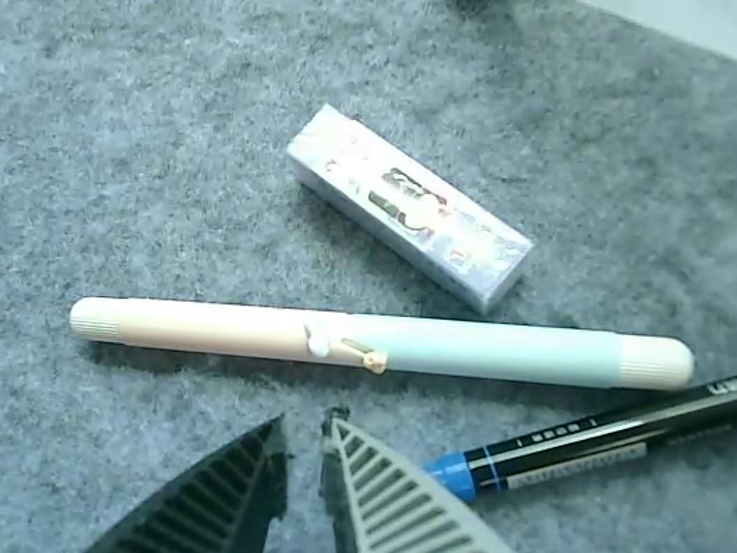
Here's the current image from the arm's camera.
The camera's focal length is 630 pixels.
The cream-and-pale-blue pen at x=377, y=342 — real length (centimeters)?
14.9 cm
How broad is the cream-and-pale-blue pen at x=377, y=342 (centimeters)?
1.3 cm
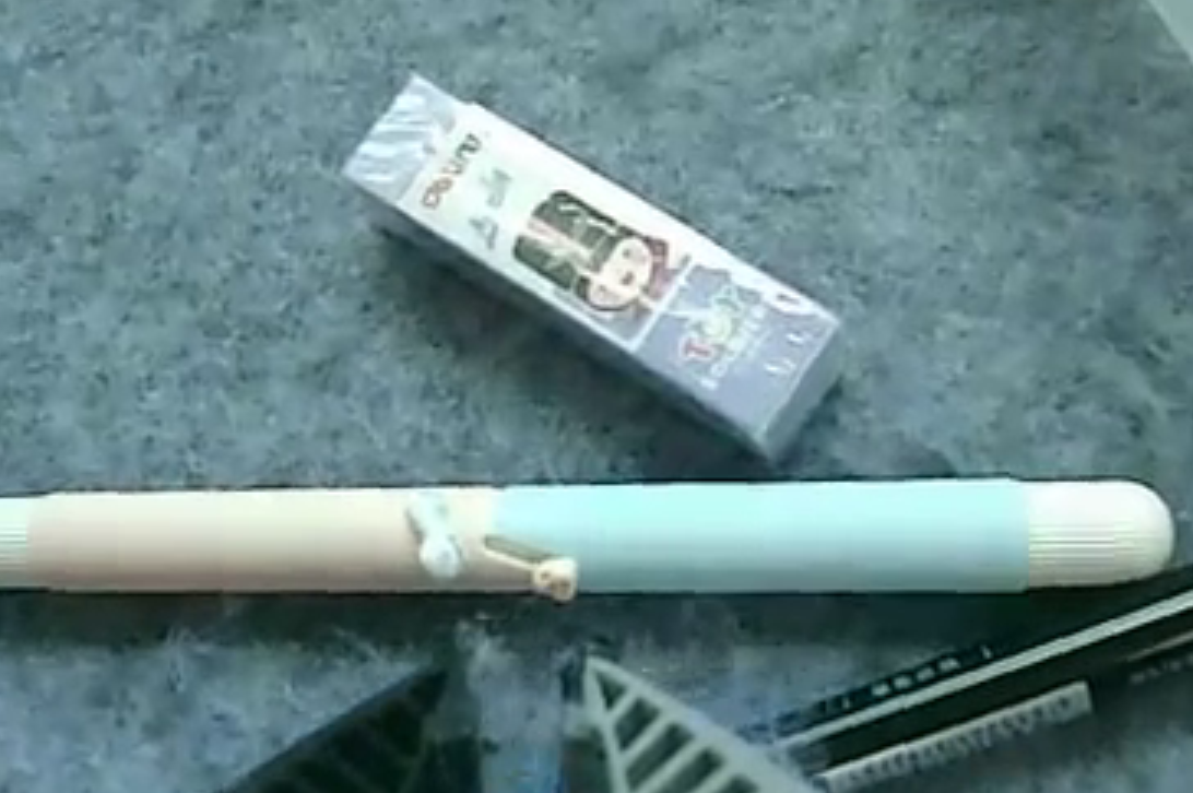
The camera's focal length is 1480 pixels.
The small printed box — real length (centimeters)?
6.4 cm
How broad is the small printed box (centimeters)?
1.7 cm
